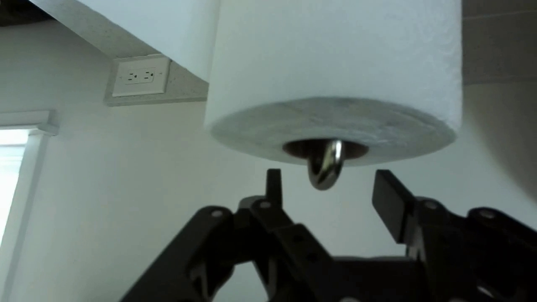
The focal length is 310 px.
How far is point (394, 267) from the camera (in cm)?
9.1
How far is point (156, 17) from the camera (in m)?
0.18
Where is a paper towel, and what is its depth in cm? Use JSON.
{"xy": [336, 68], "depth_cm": 10.7}
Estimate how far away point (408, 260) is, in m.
0.10
